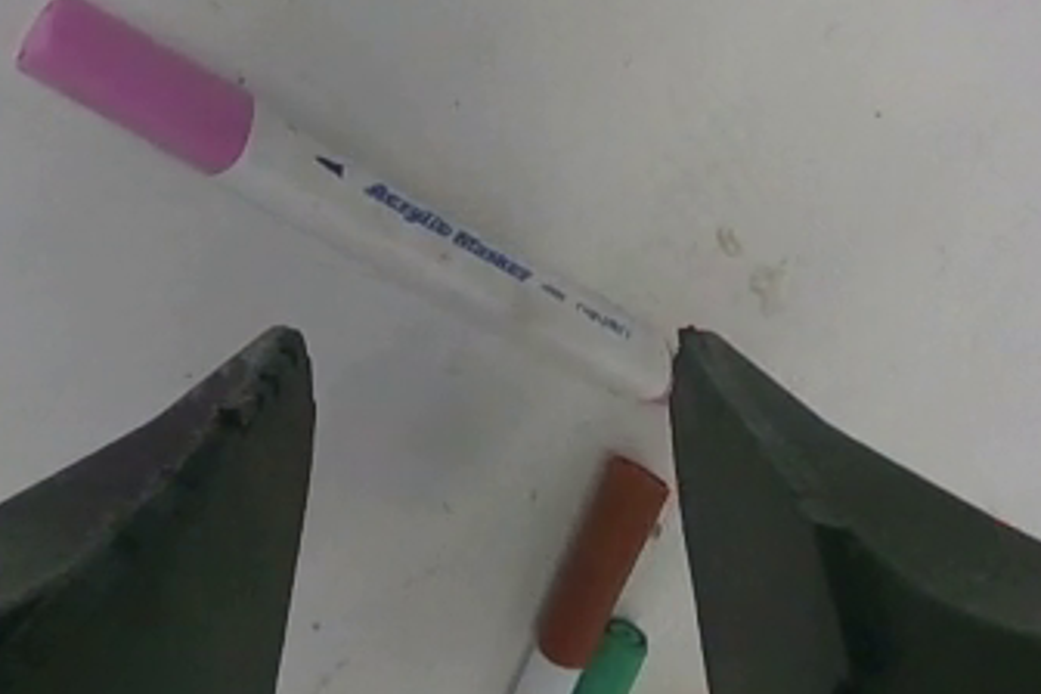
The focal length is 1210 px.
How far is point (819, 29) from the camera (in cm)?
20.9
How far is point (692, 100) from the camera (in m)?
0.204
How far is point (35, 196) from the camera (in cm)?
16.9
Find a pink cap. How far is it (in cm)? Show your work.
Pixel: (82, 51)
Opposite edges: (35, 25), (244, 141)
Size in the image = sqrt((244 - 35)^2 + (141 - 25)^2) = 239 px
Physical size ≈ 3.1 cm
Distance from the camera = focal length * physical size / size in the image = 1210 * 3.1 / 239 = 15.7 cm
